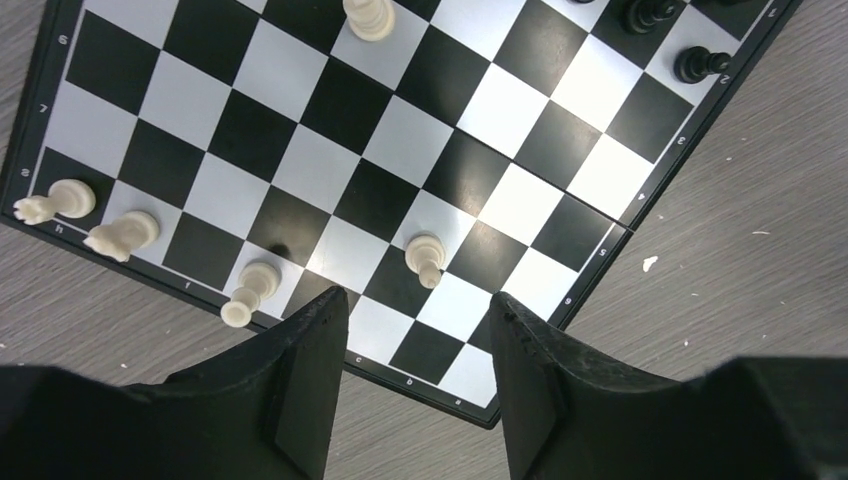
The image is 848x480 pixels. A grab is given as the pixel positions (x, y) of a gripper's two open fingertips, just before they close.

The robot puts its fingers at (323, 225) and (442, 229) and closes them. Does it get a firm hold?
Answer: No

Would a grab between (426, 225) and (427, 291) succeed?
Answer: Yes

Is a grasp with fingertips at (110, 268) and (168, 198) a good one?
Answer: Yes

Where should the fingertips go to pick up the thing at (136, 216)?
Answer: [[103, 192], [169, 262]]

